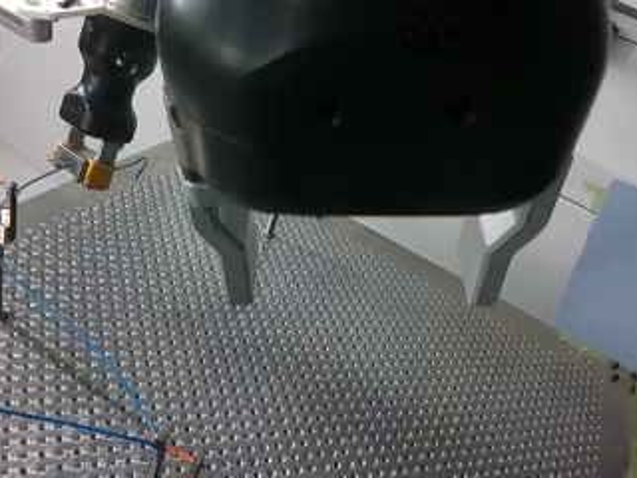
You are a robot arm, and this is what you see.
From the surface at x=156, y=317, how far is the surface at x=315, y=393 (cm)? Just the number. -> 20.0
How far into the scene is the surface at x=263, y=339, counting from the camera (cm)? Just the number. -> 71.3
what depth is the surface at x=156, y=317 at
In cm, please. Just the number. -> 68.6
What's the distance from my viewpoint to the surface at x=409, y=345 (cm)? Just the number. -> 79.0
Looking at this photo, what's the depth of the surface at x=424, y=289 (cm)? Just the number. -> 90.8
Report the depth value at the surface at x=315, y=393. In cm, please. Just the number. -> 67.2
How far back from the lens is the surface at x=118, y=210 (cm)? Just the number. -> 81.9
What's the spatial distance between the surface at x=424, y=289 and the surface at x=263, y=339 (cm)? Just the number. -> 30.1
